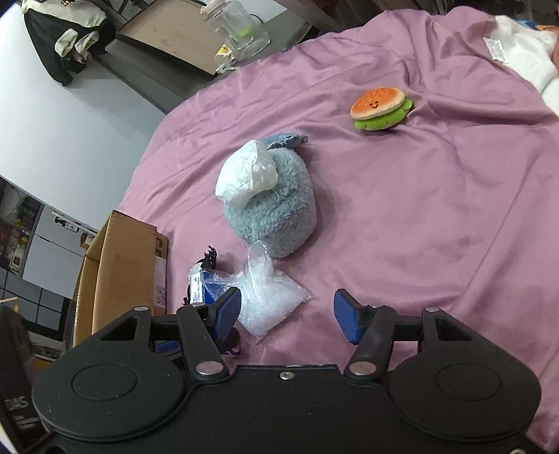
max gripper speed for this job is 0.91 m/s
1. How far does the camera sit from the spot at (304, 278), in cm? Reply in plain English.
About 21.5 cm.
2. Between the burger plush at (381, 108) and the spot at (107, 237), which is further from where the shot was taken? Reply in plain English.
The spot at (107, 237), I'd say.
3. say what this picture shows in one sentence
a black gripper reaches over a purple cloth with a toy burger, a fuzzy grey object and some crumpled clear plastic on it.
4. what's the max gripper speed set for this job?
0.91 m/s
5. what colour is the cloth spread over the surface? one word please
purple
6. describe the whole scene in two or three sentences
a rumpled purple cloth covers most of the view, with a burger-shaped toy, a fuzzy blue-grey object and crumpled translucent plastic lying on it. an open cardboard box sits on the left and a clear container is near the top. the black fingers of a gripper come in from the bottom edge.
